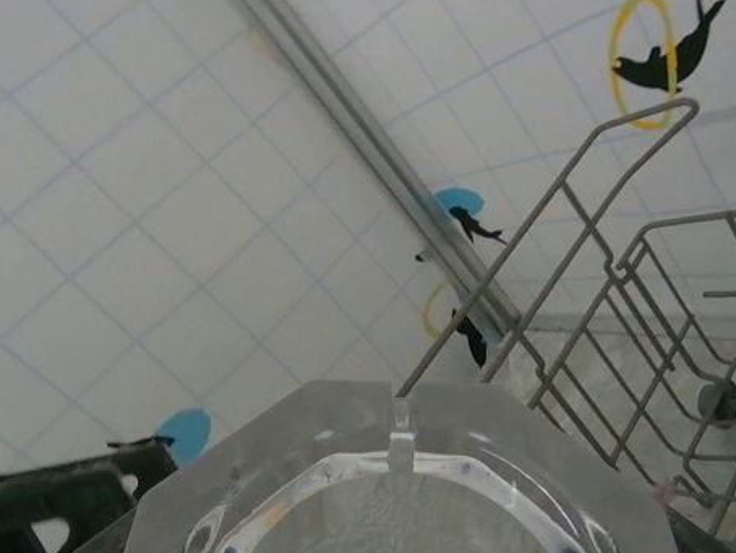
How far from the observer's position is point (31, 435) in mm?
561

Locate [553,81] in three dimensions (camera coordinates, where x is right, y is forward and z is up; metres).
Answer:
(0.151, 0.516, 0.158)

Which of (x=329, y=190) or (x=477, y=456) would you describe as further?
(x=329, y=190)

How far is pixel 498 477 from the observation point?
0.09m

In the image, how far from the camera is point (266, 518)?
0.09 metres

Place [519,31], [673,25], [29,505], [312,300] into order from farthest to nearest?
[312,300] → [519,31] → [673,25] → [29,505]

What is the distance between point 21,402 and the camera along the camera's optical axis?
55.9cm

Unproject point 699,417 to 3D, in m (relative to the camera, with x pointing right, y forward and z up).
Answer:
(0.250, 0.465, -0.106)

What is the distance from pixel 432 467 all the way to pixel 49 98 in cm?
59.7

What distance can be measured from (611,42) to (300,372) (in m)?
0.44

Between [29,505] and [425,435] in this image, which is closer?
[425,435]

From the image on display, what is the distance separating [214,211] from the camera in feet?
2.13

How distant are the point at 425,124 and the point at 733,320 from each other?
0.35 m

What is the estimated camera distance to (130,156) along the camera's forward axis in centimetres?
61.0

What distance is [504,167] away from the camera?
62.6cm

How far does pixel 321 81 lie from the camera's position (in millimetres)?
681

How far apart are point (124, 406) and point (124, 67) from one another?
320 millimetres

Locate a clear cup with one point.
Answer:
[396,466]
